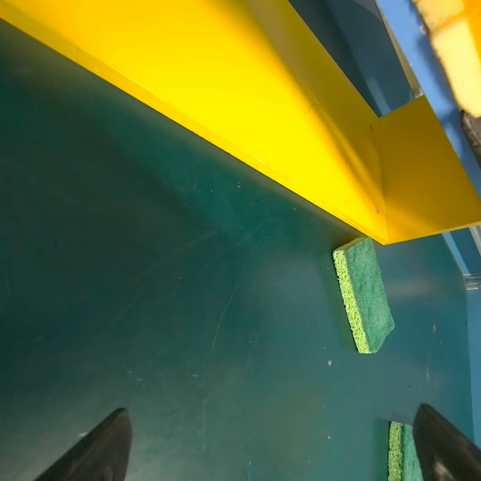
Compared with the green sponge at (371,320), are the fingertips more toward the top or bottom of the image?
The fingertips are nearer the bottom of the image than the green sponge at (371,320).
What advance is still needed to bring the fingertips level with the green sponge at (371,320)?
18.9 cm.
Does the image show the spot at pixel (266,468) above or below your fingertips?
In the image, the spot at pixel (266,468) is below the fingertips.
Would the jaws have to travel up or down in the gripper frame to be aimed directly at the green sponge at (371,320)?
It's down.
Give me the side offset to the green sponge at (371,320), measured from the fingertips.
It comes to 11.4 cm right.
